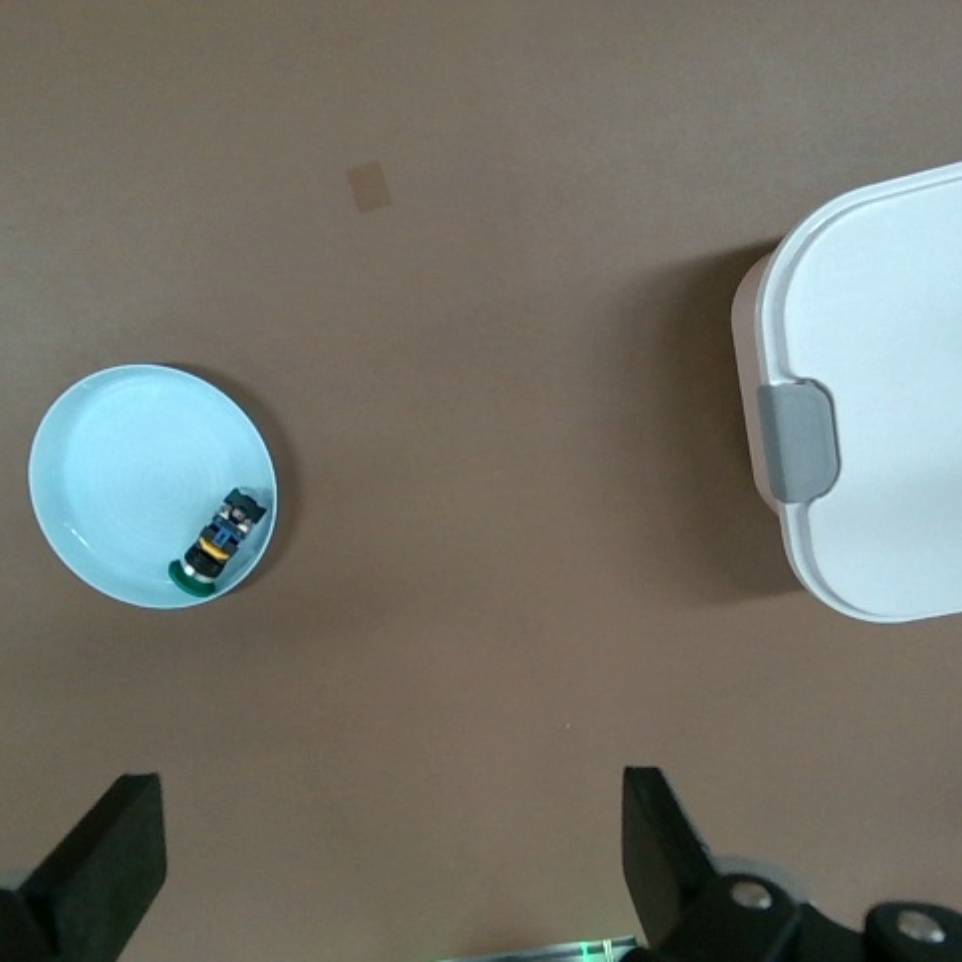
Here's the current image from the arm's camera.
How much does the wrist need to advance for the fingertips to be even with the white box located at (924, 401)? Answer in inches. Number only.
9.7
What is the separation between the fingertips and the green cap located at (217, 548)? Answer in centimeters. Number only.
42.3
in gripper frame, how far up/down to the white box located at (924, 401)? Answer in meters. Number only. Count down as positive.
-0.087
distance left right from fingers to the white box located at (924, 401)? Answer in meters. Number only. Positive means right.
0.259
